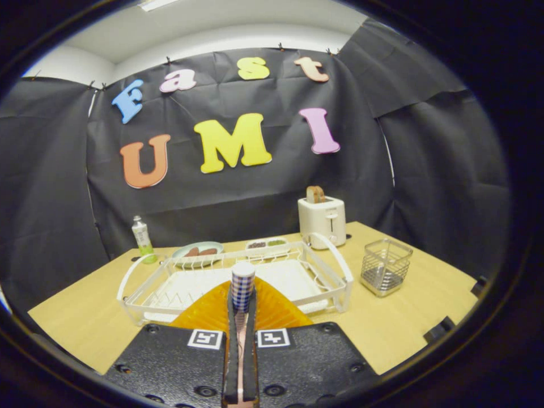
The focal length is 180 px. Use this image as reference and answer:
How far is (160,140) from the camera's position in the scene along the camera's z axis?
0.745 m

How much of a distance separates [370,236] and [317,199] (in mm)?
268

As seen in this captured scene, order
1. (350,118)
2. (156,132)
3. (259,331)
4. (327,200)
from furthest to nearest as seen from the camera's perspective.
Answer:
(350,118), (156,132), (327,200), (259,331)

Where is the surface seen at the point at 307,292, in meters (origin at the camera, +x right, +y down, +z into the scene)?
(0.082, 0.210, 0.335)

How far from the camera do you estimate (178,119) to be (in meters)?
0.752

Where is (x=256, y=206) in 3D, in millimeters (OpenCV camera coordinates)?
(-71, 14, 874)

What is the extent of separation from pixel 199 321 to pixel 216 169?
841 millimetres

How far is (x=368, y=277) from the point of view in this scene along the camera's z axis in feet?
1.038

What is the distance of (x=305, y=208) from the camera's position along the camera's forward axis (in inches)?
25.44

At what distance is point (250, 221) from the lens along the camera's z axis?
0.873m

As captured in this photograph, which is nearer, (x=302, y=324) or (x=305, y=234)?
(x=302, y=324)

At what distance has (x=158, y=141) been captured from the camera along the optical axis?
74.3 cm

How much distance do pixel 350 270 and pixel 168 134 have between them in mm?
999

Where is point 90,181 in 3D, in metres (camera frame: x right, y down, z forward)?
(-1.016, -0.163, 0.634)

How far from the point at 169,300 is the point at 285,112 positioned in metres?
1.027

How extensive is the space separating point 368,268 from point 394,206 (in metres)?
0.853

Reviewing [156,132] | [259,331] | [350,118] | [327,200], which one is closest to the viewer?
[259,331]

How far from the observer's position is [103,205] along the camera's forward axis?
2.238 ft

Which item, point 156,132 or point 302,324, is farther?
point 156,132

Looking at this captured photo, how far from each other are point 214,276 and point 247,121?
2.659 feet

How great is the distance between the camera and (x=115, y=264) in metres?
0.516

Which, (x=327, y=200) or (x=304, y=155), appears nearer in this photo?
(x=327, y=200)

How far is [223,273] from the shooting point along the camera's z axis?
1.426 feet
